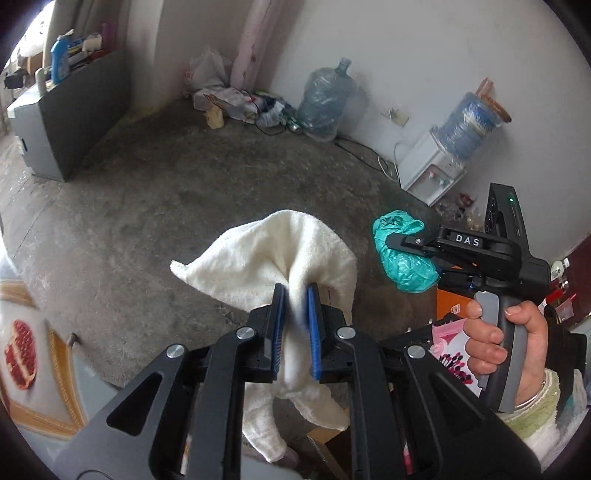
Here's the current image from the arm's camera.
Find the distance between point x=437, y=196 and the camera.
120.8 centimetres
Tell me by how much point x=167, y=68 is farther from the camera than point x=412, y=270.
57.7 centimetres
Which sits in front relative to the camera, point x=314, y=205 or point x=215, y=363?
point x=215, y=363
